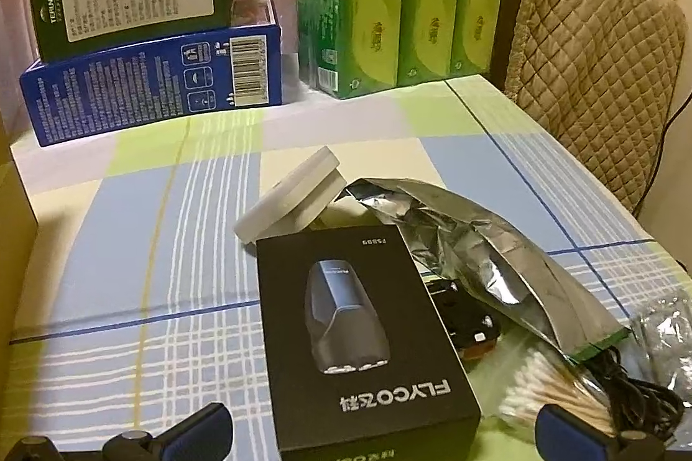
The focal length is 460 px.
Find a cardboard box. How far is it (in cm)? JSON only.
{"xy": [371, 396], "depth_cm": 17.5}
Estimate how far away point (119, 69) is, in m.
0.359
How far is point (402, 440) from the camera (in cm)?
17.1
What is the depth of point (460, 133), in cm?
43.0
